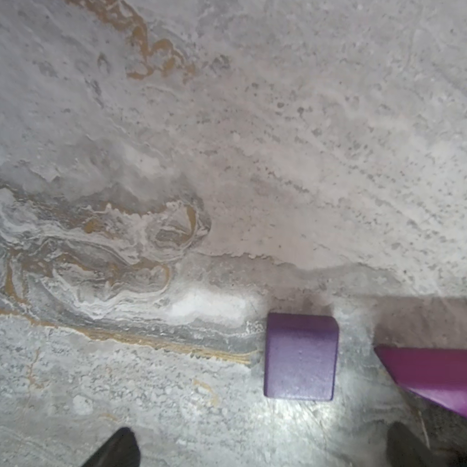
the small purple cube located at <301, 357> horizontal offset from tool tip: 1.5 centimetres to the right
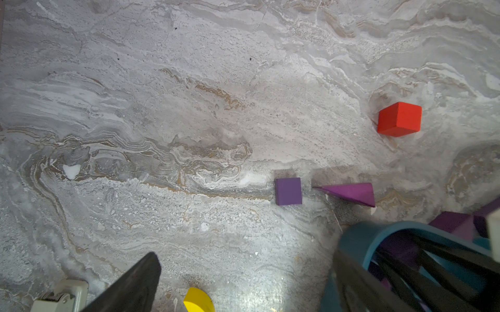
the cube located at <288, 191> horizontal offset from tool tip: 5.0 centimetres to the right
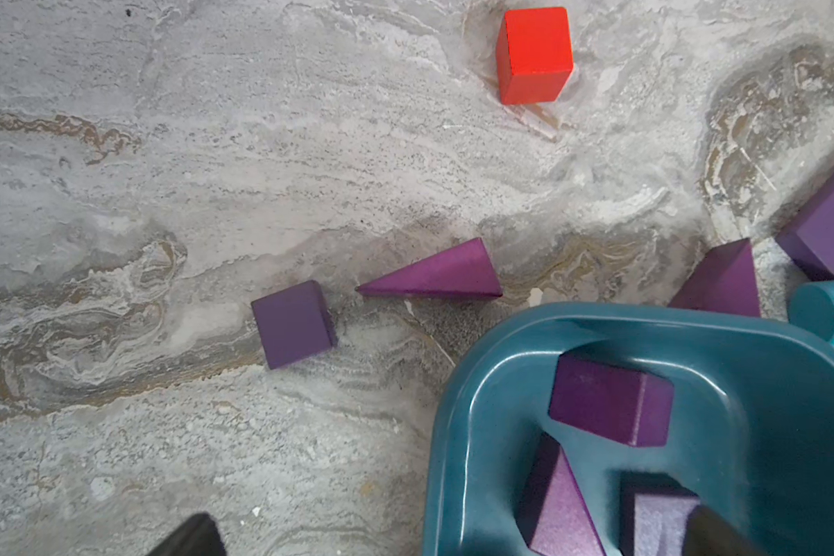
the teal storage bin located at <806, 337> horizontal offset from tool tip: 12.6 centimetres to the right
